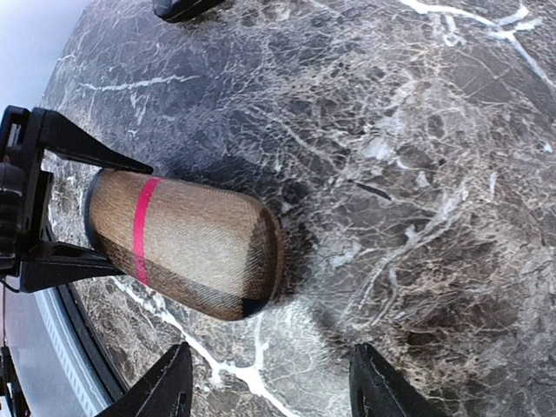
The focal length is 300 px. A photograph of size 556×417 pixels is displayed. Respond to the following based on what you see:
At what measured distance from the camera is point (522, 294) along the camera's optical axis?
84mm

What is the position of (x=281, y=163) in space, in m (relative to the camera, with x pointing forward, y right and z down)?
(0.149, 0.006, -0.023)

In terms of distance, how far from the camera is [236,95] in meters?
0.17

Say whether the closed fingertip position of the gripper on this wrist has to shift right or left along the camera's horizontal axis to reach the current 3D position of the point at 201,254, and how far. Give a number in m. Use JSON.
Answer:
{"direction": "left", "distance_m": 0.029}

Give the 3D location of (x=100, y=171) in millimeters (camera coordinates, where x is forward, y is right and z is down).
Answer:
(173, -111, -25)

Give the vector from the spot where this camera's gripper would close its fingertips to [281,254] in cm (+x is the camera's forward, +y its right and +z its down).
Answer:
(3.2, 0.4, -3.3)

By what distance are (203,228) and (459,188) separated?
4.23 inches

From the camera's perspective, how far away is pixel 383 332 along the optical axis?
11.3 centimetres

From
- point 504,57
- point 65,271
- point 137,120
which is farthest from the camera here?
point 137,120

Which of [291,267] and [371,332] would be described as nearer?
[371,332]

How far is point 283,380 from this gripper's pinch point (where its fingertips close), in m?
0.05

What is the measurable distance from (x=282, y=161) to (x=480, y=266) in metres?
0.10

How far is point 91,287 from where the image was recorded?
0.24 meters

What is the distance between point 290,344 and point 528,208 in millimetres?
123

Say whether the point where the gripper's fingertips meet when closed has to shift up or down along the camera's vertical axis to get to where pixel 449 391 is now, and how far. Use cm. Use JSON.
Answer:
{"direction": "down", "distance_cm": 2.4}

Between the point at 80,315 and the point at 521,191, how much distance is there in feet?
1.19

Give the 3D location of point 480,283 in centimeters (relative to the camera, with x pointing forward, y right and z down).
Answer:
(9.5, 8.3, 2.9)

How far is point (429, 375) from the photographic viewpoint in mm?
99

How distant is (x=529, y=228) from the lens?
0.283 feet

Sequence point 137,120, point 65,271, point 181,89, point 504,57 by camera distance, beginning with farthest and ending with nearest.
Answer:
point 137,120 → point 181,89 → point 65,271 → point 504,57

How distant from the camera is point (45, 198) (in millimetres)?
167

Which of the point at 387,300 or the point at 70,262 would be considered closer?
the point at 387,300

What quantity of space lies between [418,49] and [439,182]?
0.219 ft

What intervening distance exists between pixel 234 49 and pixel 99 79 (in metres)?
0.22

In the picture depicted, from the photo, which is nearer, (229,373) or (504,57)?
(504,57)

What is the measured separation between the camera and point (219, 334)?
0.16 meters

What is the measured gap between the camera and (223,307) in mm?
122
